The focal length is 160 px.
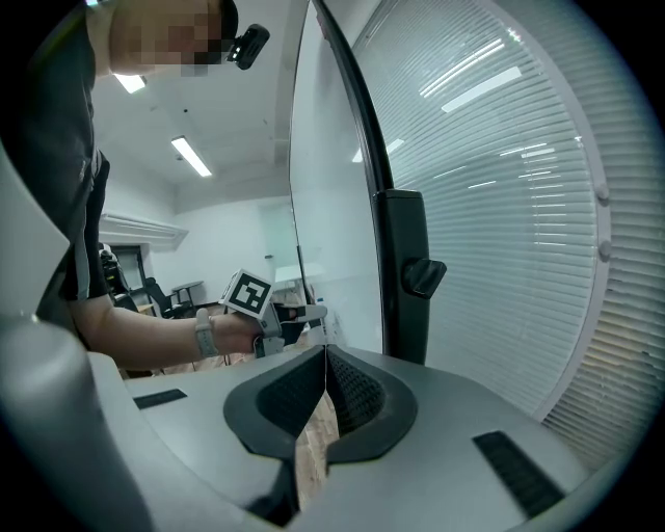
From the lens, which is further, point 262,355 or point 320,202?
point 320,202

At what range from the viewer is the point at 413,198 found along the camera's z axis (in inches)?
3.83

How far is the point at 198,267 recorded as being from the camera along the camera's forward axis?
122.22 inches

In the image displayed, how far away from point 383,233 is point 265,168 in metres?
4.455

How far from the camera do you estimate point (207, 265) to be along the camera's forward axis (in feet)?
10.407

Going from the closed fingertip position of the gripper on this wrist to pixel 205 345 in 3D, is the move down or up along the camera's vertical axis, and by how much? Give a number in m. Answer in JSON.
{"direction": "down", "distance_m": 0.072}

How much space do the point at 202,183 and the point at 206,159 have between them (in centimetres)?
78.5

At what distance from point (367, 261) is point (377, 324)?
6.9 cm

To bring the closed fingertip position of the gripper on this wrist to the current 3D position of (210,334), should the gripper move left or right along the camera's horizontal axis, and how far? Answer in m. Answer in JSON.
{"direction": "left", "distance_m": 0.178}

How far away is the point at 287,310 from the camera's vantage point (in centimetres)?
27.0

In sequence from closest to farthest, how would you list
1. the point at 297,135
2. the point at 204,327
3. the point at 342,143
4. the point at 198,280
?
the point at 342,143 → the point at 204,327 → the point at 297,135 → the point at 198,280

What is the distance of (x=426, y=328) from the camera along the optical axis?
0.111 metres

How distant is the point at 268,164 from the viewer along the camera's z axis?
3.451 m

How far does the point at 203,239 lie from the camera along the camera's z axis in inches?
122.27

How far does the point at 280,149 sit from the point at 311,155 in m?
3.743

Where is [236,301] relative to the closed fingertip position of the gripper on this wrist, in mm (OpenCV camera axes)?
(-133, 0, 103)

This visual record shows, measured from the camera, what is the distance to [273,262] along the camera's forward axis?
3.668m

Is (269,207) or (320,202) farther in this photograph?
(269,207)

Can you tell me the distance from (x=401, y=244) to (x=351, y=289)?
13.2 centimetres

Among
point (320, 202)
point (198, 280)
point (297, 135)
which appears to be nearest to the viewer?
point (320, 202)

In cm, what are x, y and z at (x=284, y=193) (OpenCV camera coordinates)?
(-116.7, -180.8, 365.8)

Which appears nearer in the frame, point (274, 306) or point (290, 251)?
point (274, 306)

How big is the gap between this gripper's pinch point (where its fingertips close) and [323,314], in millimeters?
213

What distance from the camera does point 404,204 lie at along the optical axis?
0.317 ft

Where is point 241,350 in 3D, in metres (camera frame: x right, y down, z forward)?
(-0.146, 0.140, 0.220)

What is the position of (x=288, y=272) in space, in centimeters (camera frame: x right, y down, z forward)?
(-58.1, 9.6, 211.1)

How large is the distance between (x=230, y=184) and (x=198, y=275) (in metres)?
2.336
